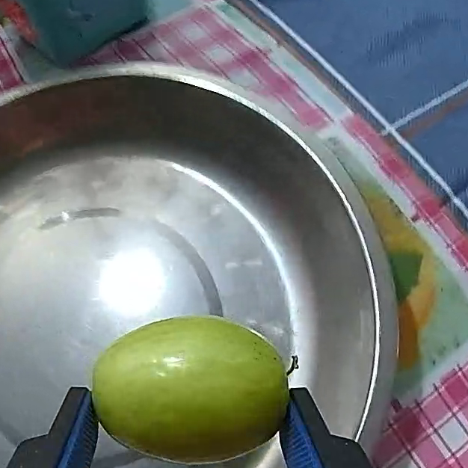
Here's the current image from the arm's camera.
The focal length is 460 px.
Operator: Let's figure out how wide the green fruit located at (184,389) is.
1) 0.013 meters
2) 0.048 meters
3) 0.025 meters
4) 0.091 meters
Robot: 2
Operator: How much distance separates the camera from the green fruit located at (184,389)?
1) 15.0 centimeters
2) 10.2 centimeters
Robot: 2
